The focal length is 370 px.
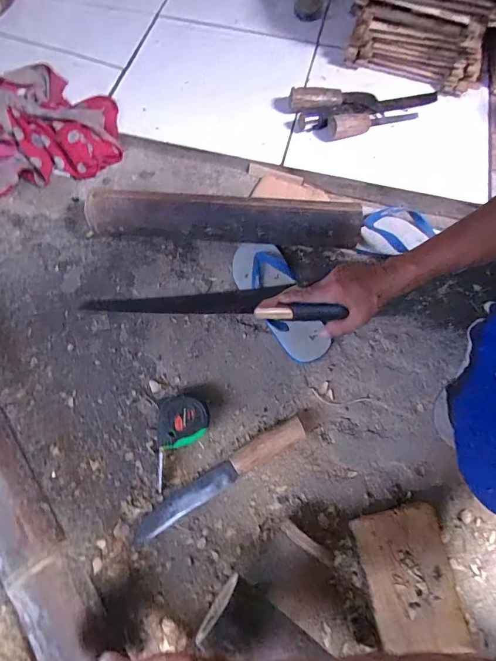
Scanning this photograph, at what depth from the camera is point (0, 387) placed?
0.612 m

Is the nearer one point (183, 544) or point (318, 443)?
point (183, 544)

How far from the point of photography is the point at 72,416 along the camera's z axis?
60.4 centimetres

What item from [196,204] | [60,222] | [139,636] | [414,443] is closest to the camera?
[139,636]

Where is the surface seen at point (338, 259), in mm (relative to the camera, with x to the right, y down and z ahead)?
(170, -134, 703)

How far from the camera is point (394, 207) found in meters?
0.694

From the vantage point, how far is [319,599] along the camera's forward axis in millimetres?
510

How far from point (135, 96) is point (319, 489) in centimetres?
84.3

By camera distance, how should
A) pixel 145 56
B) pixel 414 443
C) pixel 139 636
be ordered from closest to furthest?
pixel 139 636 < pixel 414 443 < pixel 145 56

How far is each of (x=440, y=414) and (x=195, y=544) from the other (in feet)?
1.393

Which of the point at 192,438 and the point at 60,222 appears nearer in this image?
the point at 192,438

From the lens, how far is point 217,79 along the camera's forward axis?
0.861 m

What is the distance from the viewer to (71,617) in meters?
0.435

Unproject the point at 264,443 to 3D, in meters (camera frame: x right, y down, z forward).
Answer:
(0.025, 0.169, 0.560)

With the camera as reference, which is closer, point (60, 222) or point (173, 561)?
point (173, 561)

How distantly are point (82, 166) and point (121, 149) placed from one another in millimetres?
85

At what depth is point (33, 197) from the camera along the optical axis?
74.1 cm

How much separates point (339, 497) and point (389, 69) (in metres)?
0.885

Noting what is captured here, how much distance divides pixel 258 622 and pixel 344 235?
0.564m

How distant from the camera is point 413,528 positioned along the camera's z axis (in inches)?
19.77

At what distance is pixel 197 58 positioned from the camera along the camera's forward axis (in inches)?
33.47

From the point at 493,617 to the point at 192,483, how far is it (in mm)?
444

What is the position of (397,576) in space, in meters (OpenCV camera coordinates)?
(0.194, 0.318, 0.483)
